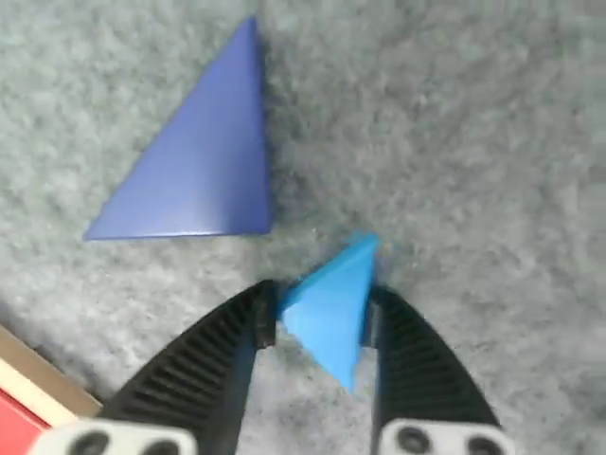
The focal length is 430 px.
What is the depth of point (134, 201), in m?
0.104
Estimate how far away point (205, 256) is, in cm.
11.7
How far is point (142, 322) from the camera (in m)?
0.126
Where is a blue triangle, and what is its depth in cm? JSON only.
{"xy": [325, 308], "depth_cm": 11.2}
